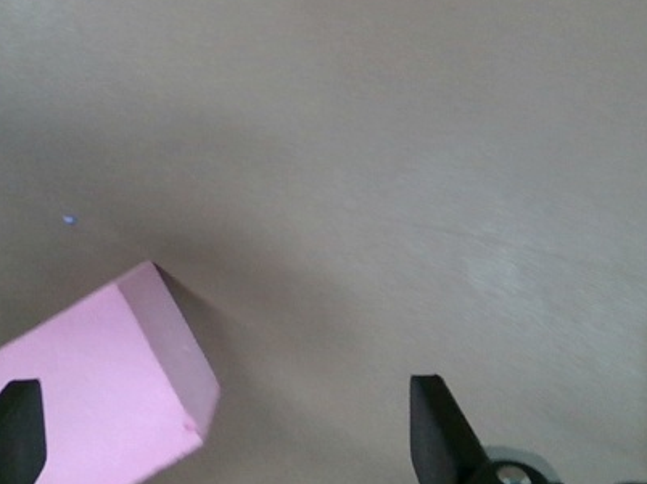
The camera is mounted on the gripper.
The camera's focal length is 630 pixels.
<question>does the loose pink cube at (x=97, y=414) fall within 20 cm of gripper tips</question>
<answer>yes</answer>
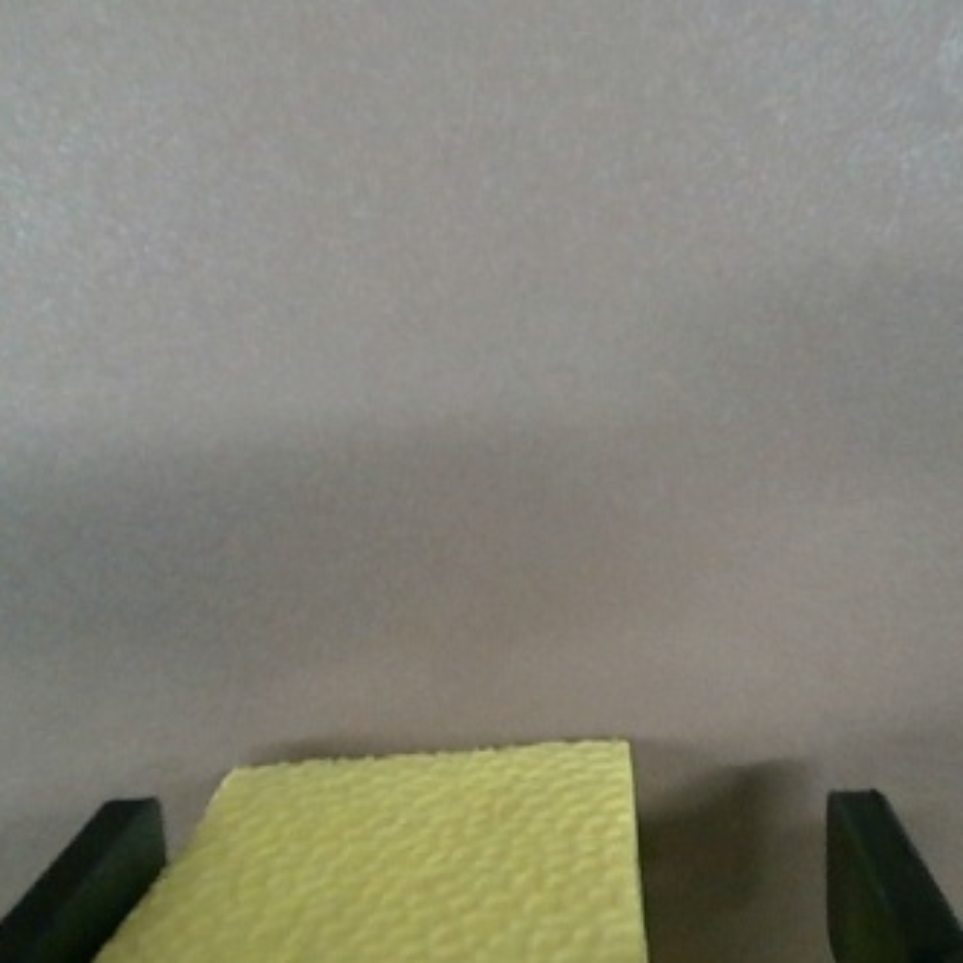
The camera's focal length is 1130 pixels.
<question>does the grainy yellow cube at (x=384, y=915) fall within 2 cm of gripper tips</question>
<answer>no</answer>
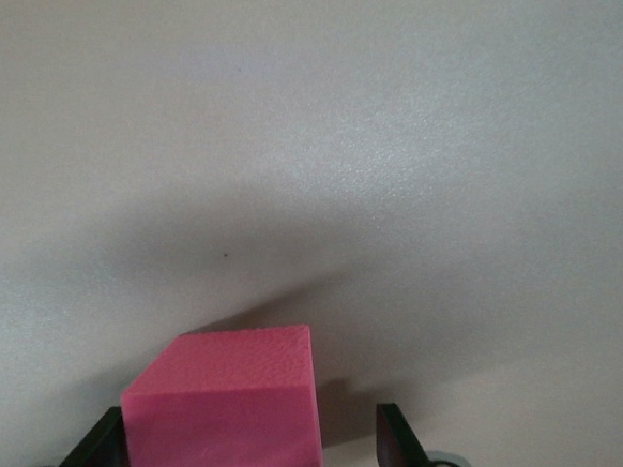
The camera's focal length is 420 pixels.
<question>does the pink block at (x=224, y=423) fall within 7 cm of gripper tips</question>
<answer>yes</answer>
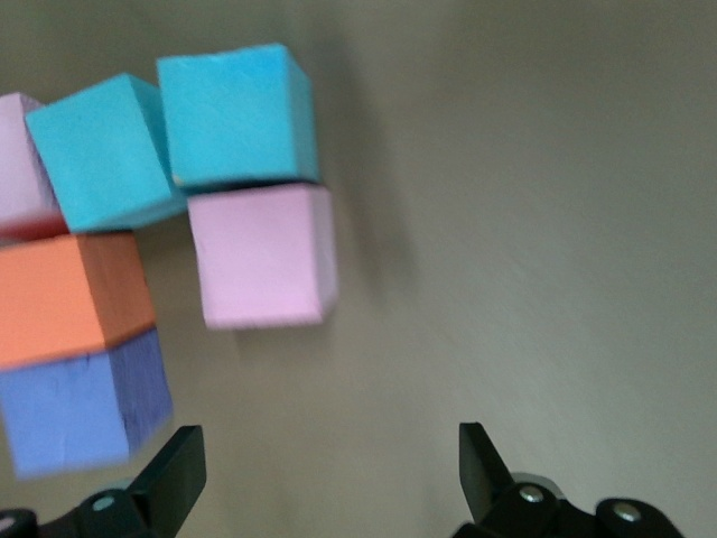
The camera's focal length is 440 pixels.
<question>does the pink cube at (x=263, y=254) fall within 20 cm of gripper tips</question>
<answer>yes</answer>
